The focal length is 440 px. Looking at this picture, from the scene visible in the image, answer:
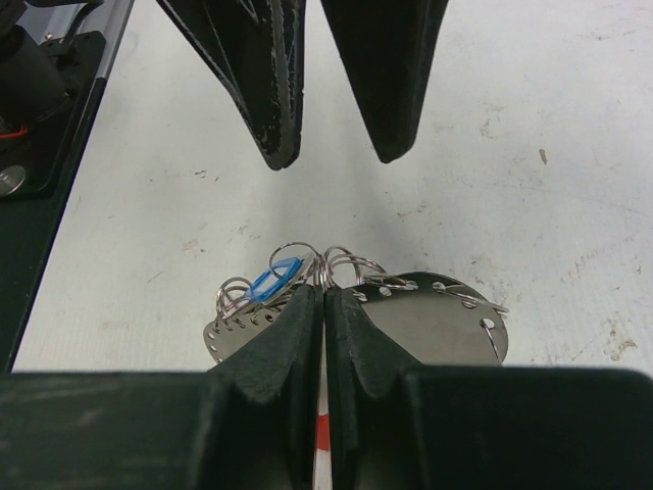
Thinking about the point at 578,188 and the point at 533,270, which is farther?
the point at 578,188

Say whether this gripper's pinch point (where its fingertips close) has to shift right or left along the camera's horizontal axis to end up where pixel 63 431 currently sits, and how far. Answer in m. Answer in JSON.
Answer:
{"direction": "left", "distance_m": 0.018}

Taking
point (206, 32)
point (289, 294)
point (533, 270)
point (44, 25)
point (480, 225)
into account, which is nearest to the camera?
point (206, 32)

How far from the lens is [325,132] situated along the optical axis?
32.8 centimetres

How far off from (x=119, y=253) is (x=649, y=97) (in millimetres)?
375

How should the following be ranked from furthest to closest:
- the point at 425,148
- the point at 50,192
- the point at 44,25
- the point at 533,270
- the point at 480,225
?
the point at 44,25
the point at 50,192
the point at 425,148
the point at 480,225
the point at 533,270

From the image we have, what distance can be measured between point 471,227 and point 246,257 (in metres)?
0.14

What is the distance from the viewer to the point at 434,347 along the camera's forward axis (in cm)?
14.6

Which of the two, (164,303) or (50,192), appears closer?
(164,303)

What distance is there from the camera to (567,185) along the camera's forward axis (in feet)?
0.89

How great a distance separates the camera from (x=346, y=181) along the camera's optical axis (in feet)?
0.99

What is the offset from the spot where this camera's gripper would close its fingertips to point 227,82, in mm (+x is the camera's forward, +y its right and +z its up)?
(-20, -28, 66)

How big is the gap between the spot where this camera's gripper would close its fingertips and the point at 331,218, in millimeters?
143

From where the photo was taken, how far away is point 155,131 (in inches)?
14.29

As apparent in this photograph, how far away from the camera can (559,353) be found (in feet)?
0.73

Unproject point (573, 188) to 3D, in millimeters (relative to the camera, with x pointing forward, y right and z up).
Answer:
(268, 152, 35)

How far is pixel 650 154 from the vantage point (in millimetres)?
270

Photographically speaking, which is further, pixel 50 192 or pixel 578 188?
pixel 50 192

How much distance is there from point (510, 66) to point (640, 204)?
0.14m

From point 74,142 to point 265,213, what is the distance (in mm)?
196

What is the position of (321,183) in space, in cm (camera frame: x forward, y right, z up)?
(30.5, -0.3, 4.2)

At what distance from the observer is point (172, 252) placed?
298 millimetres

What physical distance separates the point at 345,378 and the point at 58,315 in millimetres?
276

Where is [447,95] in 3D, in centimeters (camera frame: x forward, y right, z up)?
(32.5, 8.9, 11.0)

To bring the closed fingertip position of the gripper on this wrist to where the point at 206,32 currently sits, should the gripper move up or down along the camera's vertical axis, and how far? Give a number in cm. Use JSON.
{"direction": "up", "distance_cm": 7.9}

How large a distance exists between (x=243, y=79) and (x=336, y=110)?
222mm

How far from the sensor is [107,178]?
1.135ft
